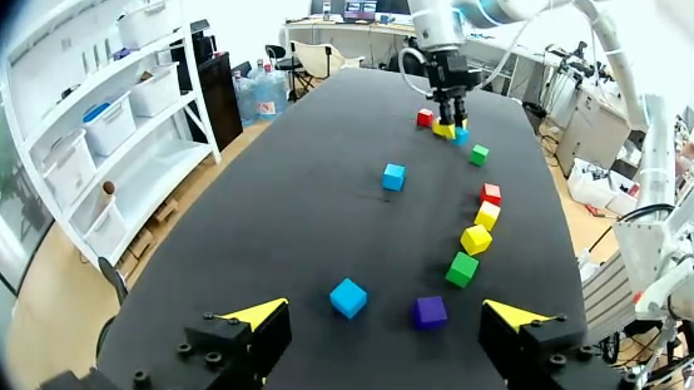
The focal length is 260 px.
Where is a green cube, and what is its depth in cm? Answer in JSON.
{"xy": [462, 270], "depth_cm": 31.5}
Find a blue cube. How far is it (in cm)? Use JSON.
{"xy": [348, 299], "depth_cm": 27.9}
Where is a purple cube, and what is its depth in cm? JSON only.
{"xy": [429, 309], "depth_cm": 27.6}
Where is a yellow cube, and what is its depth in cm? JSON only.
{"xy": [476, 238], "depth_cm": 35.1}
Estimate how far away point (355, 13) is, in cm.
222.4
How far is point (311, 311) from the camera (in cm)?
29.1
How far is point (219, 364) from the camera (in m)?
0.055
